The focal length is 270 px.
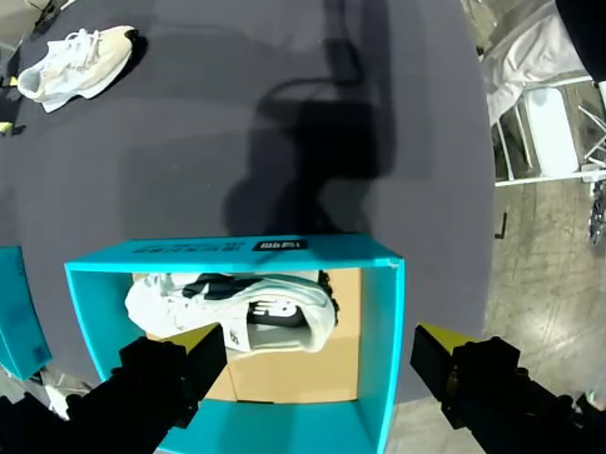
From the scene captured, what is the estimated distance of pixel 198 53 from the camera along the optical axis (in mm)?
321

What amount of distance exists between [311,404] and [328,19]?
631 millimetres

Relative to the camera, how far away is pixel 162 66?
32.2cm

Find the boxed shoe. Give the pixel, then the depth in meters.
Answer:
(236, 310), 0.259 meters

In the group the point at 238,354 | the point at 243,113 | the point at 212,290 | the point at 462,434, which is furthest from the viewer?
the point at 462,434

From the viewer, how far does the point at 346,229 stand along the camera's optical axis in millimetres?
354

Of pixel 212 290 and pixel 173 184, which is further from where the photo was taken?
pixel 173 184

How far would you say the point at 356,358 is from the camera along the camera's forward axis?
1.231ft

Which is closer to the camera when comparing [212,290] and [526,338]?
[212,290]

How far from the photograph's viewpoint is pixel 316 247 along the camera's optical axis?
0.899 feet

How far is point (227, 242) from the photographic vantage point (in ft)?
1.057

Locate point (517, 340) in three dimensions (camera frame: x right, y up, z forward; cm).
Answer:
(146.8, -79.9, 125.4)

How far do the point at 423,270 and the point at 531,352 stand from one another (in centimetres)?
200.1

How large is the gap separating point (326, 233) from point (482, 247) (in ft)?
0.866

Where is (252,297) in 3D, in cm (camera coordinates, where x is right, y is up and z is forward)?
(-5.4, -7.4, 27.0)

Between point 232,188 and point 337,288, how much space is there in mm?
199

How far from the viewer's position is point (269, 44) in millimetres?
322

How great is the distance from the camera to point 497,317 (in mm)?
1226
